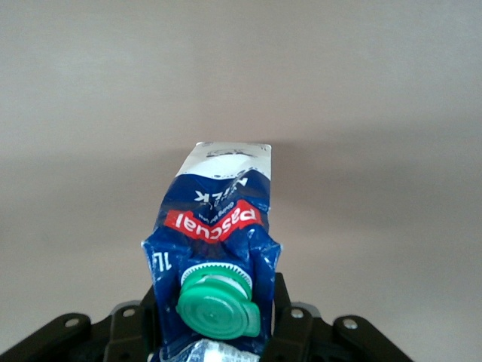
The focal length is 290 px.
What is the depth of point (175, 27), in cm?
34.5
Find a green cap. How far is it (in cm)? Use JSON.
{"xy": [215, 305], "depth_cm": 11.7}
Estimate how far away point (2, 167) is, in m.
0.407
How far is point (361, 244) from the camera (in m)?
0.429
